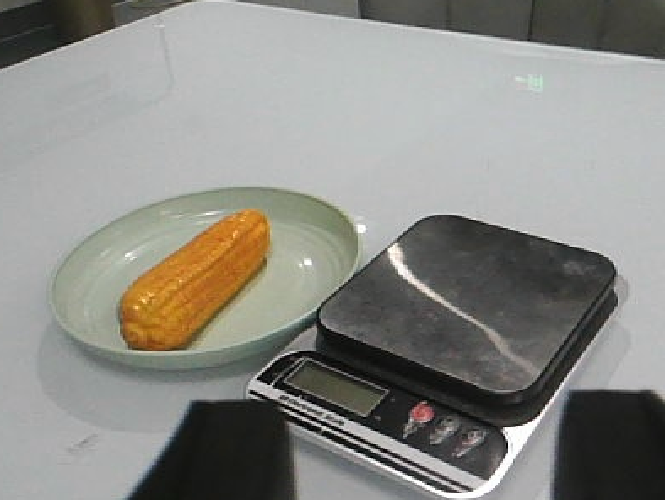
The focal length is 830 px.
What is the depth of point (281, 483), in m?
0.103
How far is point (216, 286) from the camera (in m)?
0.516
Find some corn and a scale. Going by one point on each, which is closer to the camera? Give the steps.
Corn: at (178, 296), depth ≈ 48.8 cm
Scale: at (432, 367), depth ≈ 42.3 cm
Comparison: 42.3 < 48.8
Closer to the camera: scale
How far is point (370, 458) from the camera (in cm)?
39.2
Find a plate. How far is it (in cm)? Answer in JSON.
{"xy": [313, 259], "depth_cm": 57.5}
